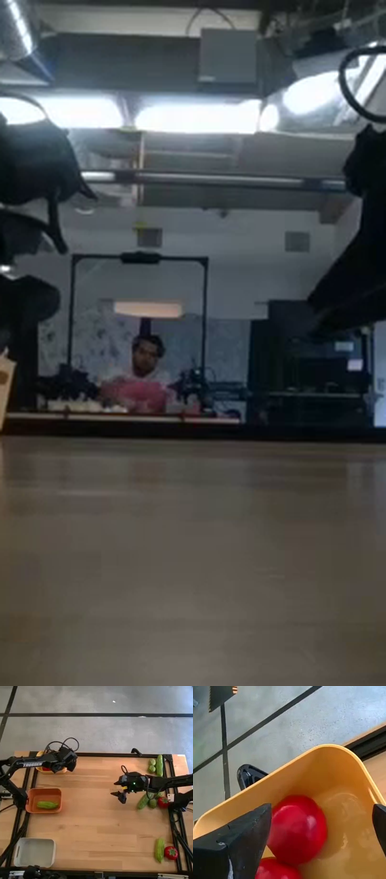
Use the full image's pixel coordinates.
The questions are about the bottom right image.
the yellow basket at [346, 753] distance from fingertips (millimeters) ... 65
